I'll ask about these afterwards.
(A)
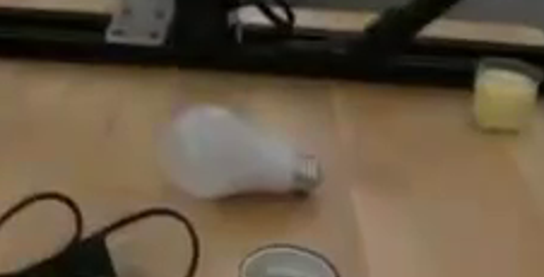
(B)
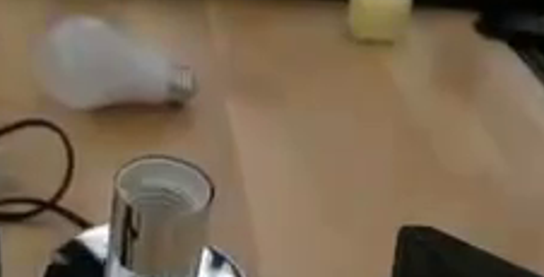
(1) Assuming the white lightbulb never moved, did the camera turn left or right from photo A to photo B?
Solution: right
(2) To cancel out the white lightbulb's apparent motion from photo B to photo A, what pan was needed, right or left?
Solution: right
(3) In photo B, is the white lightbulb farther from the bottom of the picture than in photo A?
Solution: yes
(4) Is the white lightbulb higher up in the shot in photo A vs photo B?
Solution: no
